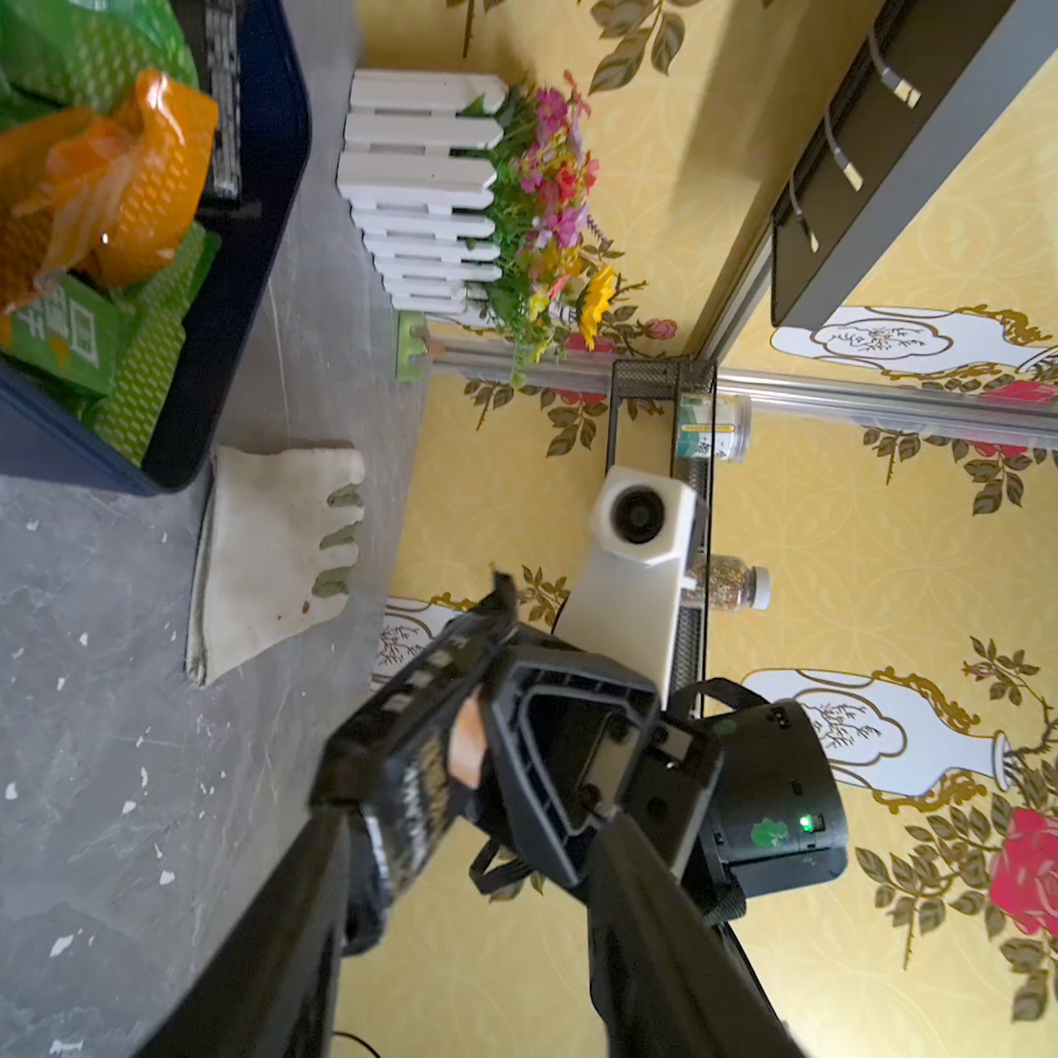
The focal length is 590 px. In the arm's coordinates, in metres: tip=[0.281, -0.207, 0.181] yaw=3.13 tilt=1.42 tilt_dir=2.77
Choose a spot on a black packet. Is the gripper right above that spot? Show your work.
Black packet: at (414, 786)
Going straight down, the gripper lands: left of the image
Offset right in the image ≈ 0.013 m
Offset up in the image ≈ -0.017 m
Image right, in the arm's axes = (cos(yaw), sin(yaw)) = (cos(3.13), sin(3.13)) = (-1.000, 0.012)
Image up, in the arm's axes = (-sin(yaw), cos(yaw)) = (-0.012, -1.000)
Move = offset right × image right + offset up × image up = 0.013 × (-1.000, 0.012) + (-0.017) × (-0.012, -1.000) = (-0.013, 0.017) m
Target = tip + move = (0.281, -0.207) + (-0.013, 0.017) = (0.268, -0.190) m
Distance to move = √((-0.013)² + 0.017²) = 0.021 m
Lined up (within 0.02 m)? 0.021 ≥ 0.02, so no
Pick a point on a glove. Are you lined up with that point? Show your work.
Glove: at (271, 568)
Going straight down, the gripper lands: left of the image
Offset right in the image ≈ 0.193 m
Offset up in the image ≈ -0.214 m
Image right, in the arm's axes = (cos(yaw), sin(yaw)) = (cos(3.13), sin(3.13)) = (-1.000, 0.012)
Image up, in the arm's axes = (-sin(yaw), cos(yaw)) = (-0.012, -1.000)
Move = offset right × image right + offset up × image up = 0.193 × (-1.000, 0.012) + (-0.214) × (-0.012, -1.000) = (-0.190, 0.216) m
Target = tip + move = (0.281, -0.207) + (-0.190, 0.216) = (0.091, 0.009) m
Distance to move = √((-0.190)² + 0.216²) = 0.288 m
Lined up (within 0.02 m)? 0.288 ≥ 0.02, so no
